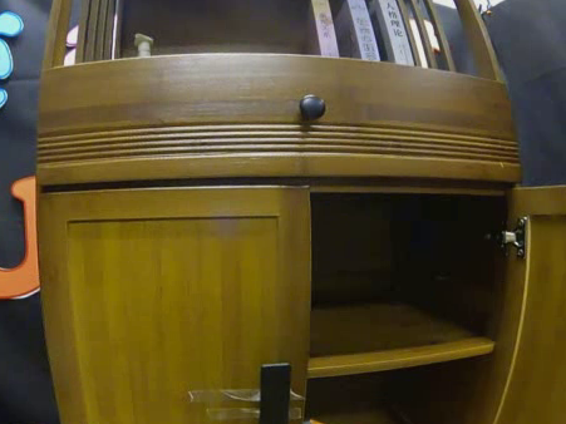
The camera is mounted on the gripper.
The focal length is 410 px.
Give the depth of the spot at (x=211, y=277) relative to the camera. I need it in centimetres.
Answer:
36.9 cm
Distance, the spot at (x=211, y=277) to the spot at (x=19, y=393) (centimetres)?
Answer:
72.0 cm
depth from camera for the spot at (x=231, y=240)
I need it in centimetres.
Answer:
37.3 cm
Compute the norm of the vector from the spot at (x=249, y=13) to the spot at (x=231, y=240). I need it in centimetres.
Answer:
64.0 cm
the spot at (x=448, y=285) further than 26 cm from cam
Answer:
yes
What's the distance from my viewpoint to the spot at (x=392, y=166) (centimetres)?
Answer:
40.2 cm
The spot at (x=19, y=393) is less than 30 cm from camera, true?
Answer:
no
What's the spatial distance between the spot at (x=448, y=285) and the spot at (x=418, y=9) (centimetres)?
Answer:
53.2 cm
